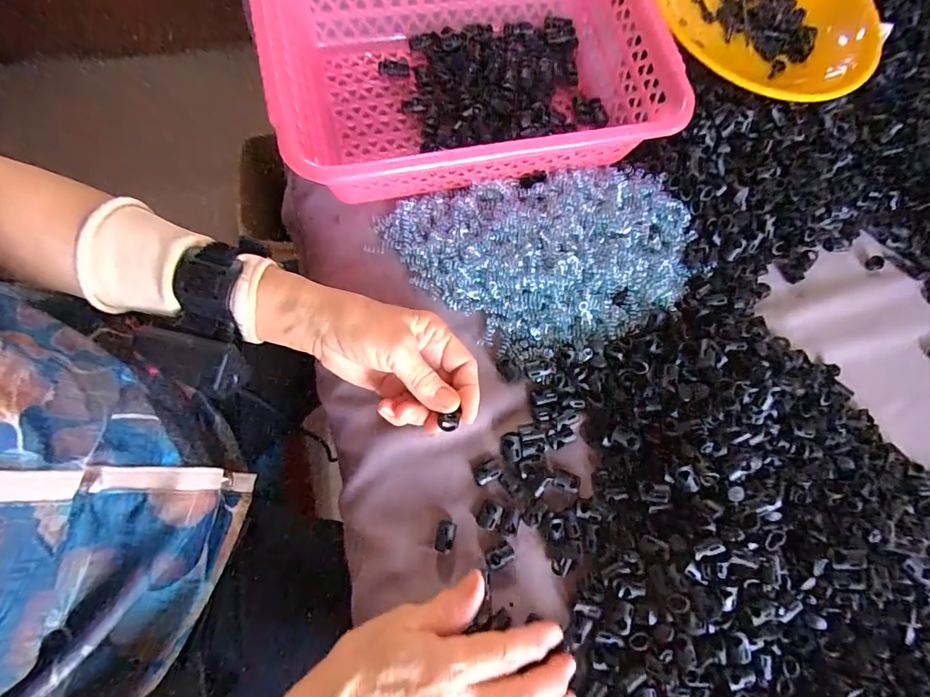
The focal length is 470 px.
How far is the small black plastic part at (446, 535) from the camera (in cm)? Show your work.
Edges: (449, 519), (441, 554)
Real size: about 2.4 cm
Apparent size = sqrt((449 - 441)^2 + (554 - 519)^2) = 36 px
Depth = focal length * real size / apparent size = 470 * 2.4 / 36 = 31.3 cm
